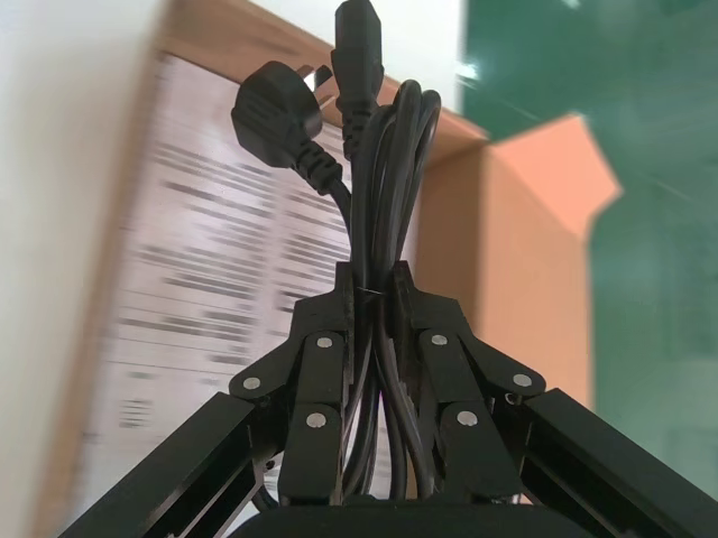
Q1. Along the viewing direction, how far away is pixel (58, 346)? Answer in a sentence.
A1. The distance between the lens and pixel (58, 346) is 0.190 m.

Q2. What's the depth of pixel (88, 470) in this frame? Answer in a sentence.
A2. The distance between the lens and pixel (88, 470) is 0.193 m.

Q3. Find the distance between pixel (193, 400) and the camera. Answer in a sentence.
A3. Pixel (193, 400) appears at a camera distance of 0.223 m.

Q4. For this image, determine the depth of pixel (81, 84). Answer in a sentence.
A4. In this image, the depth of pixel (81, 84) is roughly 0.207 m.

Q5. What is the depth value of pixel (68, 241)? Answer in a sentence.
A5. The distance between the lens and pixel (68, 241) is 0.197 m.

